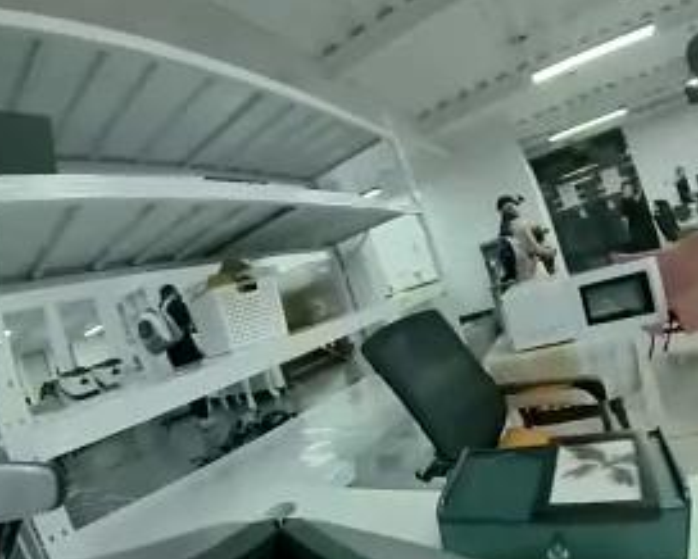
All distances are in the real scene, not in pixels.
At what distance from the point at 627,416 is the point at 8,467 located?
1764 millimetres

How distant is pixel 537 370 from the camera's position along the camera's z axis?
1488mm

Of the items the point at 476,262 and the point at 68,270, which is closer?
the point at 68,270

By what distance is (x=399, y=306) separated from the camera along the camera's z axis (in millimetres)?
1485

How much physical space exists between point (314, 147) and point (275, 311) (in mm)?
988

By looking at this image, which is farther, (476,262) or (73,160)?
(476,262)

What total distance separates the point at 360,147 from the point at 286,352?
4.947ft

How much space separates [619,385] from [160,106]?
1.884 m

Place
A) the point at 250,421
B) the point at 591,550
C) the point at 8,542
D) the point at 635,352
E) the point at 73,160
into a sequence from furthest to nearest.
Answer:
the point at 250,421, the point at 635,352, the point at 73,160, the point at 591,550, the point at 8,542

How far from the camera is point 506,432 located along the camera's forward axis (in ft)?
3.793

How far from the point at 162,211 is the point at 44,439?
2.124ft

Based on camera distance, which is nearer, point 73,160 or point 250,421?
point 73,160

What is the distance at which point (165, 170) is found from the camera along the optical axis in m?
1.501

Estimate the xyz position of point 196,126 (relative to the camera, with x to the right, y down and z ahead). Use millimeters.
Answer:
(-544, -577, 1328)

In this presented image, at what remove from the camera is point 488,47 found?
10.968 ft

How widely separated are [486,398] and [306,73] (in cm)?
253.0

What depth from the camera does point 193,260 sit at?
147.2cm

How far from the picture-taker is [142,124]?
1164 mm

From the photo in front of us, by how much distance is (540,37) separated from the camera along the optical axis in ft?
10.830

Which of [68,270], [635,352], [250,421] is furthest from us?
[250,421]

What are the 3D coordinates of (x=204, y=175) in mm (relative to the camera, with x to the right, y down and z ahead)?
(-670, -505, 1737)

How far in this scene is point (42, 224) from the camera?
674mm

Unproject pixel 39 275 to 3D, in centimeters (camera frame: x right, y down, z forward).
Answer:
(-92.4, -3.5, 95.1)
